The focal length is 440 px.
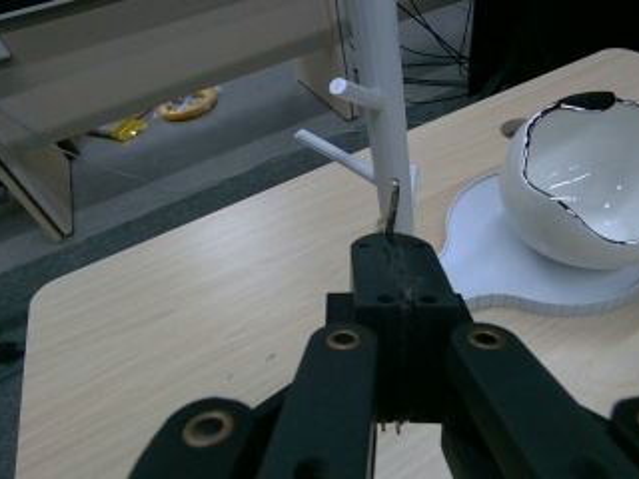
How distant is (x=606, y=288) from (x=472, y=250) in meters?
0.103

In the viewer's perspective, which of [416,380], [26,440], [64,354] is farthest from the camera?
[64,354]

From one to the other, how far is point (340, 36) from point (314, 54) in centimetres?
24.9

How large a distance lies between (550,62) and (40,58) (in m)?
1.520

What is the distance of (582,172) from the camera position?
1.134 ft

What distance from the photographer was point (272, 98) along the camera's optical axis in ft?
6.723

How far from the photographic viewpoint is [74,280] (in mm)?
447

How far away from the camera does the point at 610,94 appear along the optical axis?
295 millimetres

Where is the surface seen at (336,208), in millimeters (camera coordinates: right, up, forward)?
(18, 32, 451)

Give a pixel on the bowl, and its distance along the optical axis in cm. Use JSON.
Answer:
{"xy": [608, 184], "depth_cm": 33.9}

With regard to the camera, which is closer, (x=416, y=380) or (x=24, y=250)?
(x=416, y=380)

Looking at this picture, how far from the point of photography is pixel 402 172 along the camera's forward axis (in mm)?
225

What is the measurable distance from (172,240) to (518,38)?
4.441 feet

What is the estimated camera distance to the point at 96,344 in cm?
38.1

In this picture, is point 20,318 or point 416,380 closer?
point 416,380

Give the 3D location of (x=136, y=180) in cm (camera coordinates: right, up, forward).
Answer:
(-70.2, 22.8, 173.3)

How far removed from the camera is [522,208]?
0.990 ft

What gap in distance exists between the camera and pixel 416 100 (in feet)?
5.948
